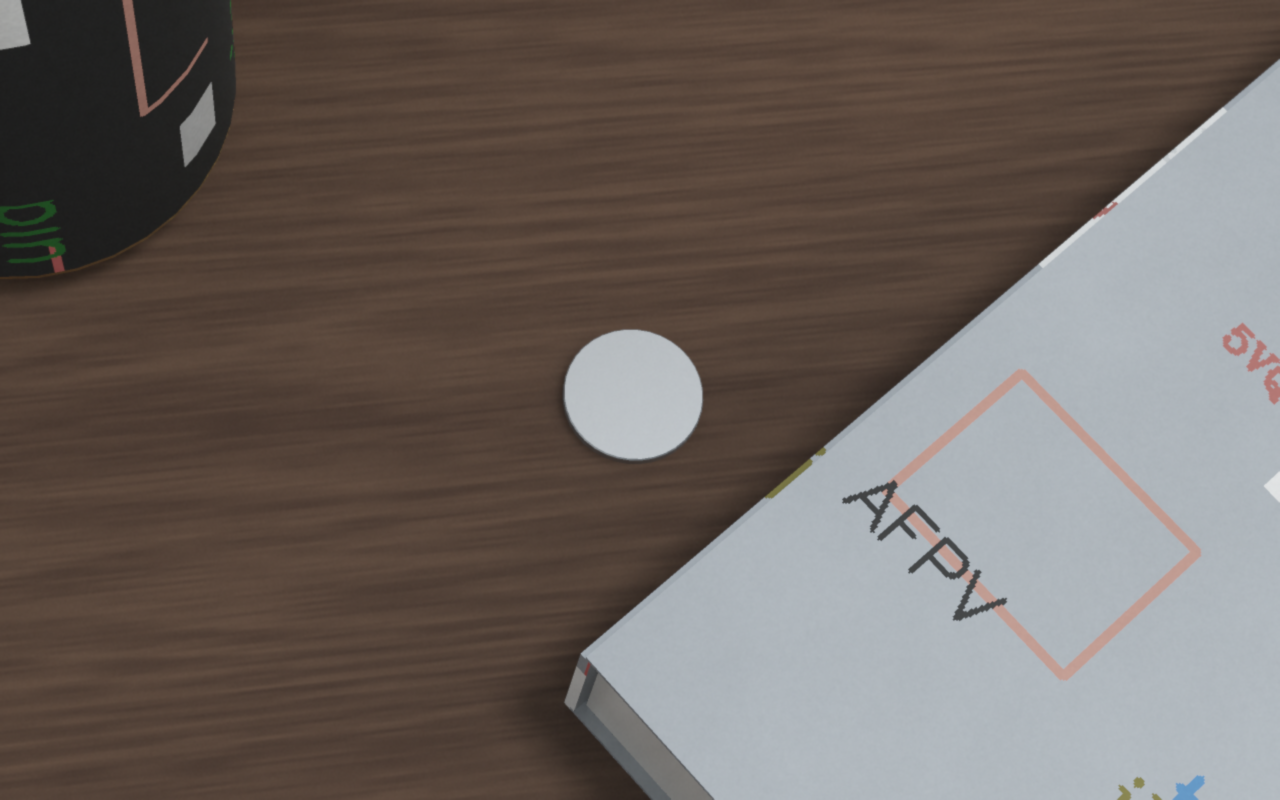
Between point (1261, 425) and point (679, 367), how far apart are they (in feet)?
0.287

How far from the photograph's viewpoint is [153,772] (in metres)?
0.365

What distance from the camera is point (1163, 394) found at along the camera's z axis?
37.3cm

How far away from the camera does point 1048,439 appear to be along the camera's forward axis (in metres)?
0.368

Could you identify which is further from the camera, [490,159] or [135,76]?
[490,159]

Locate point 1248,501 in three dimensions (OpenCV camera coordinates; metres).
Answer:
(0.088, 0.015, 0.368)

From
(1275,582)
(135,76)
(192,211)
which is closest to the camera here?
(135,76)

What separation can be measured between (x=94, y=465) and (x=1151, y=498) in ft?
0.509

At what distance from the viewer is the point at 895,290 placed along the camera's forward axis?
406 mm

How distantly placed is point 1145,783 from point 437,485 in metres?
0.113

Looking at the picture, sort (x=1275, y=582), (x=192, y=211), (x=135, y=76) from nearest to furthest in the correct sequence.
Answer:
(x=135, y=76) → (x=1275, y=582) → (x=192, y=211)

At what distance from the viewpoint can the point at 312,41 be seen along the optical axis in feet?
1.345

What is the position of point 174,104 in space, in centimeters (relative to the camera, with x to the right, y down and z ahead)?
(-6.5, -4.1, 35.9)

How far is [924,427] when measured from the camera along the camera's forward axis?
367mm

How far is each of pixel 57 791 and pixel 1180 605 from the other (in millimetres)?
161

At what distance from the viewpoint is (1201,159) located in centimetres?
38.8

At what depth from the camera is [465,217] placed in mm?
402

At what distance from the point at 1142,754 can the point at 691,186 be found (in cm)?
11.7

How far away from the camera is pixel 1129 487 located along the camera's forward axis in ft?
1.205

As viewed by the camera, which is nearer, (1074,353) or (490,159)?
(1074,353)

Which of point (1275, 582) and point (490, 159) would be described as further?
point (490, 159)

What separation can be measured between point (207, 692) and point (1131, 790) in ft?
0.432

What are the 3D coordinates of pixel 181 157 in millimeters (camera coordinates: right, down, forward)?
(-67, -36, 375)
